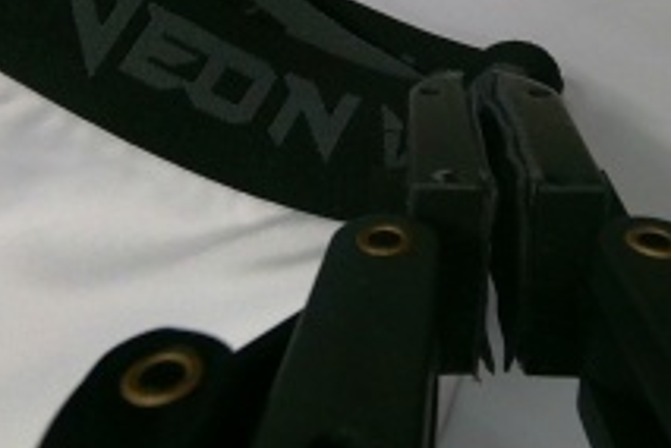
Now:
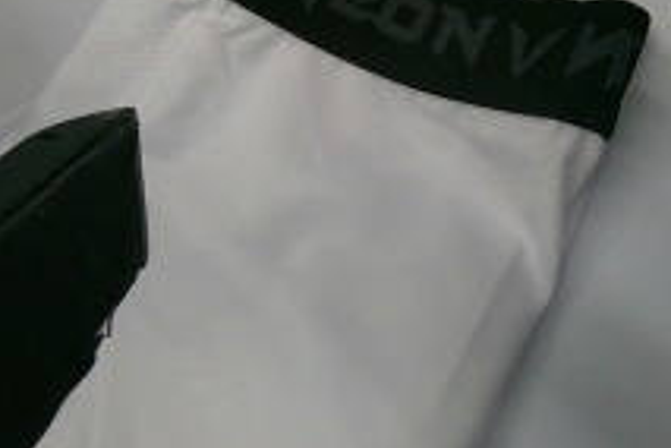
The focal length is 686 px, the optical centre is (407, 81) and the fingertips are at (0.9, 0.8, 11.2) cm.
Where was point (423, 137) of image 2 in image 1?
[247, 256]
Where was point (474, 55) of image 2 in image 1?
[329, 146]
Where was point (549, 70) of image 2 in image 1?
[434, 173]
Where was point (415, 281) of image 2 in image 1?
out of view
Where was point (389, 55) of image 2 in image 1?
[205, 142]
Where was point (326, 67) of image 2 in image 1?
[113, 157]
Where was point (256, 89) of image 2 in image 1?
[19, 185]
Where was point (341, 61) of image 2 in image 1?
[135, 149]
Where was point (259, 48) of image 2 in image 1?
[21, 128]
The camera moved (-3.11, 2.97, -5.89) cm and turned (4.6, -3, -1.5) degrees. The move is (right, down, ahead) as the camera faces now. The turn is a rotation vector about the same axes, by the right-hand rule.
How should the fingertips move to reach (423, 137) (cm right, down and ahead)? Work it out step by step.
In image 1: (247, 256)
Lens distortion: small
With the camera's turn undone = (247, 256) rotated by (-4.6, 3, 1.5) degrees = (276, 310)
Shift in y = 310 - 137 = 173 px
Pixels from centre = 310 - 81 = 229 px
Depth = (focal length * move down - pixels from centre * move ahead) / shift = (686 * 2.97 - 229 * (-5.89)) / 173 = (2037.42 - (-1348.81)) / 173 = 3386.23 / 173 = 19.6 cm
Right of the camera = (x - centre x) * depth / focal length = (423 - 407) * 19.6 / 686 = 0.5 cm
Down from the camera = (y - centre y) * depth / focal length = (137 - 81) * 19.6 / 686 = 1.6 cm
From the fingertips = (right, down, depth) - fingertips = (0.5, 1.6, 19.6) - (0.9, 0.8, 11.2) = (-0.4, 0.8, 8.4) cm
Would the fingertips close on that exact spot? no
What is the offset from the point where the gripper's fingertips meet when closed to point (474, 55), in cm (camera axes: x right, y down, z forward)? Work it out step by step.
In image 1: (329, 146)
Lens distortion: small
With the camera's turn undone = (329, 146) rotated by (-4.6, 3, 1.5) degrees = (362, 200)
Shift in y = 200 - 55 = 145 px
Pixels from centre = 200 - 81 = 119 px
Depth = (focal length * move down - pixels from centre * move ahead) / shift = (686 * 2.97 - 119 * (-5.89)) / 145 = (2037.42 - (-700.91)) / 145 = 2738.33 / 145 = 18.9 cm
Right of the camera = (x - centre x) * depth / focal length = (474 - 407) * 18.9 / 686 = 1.8 cm
Down from the camera = (y - centre y) * depth / focal length = (55 - 81) * 18.9 / 686 = -0.7 cm
From the fingertips = (right, down, depth) - fingertips = (1.8, -0.7, 18.9) - (0.9, 0.8, 11.2) = (0.9, -1.5, 7.7) cm
Would the fingertips close on that exact spot? no
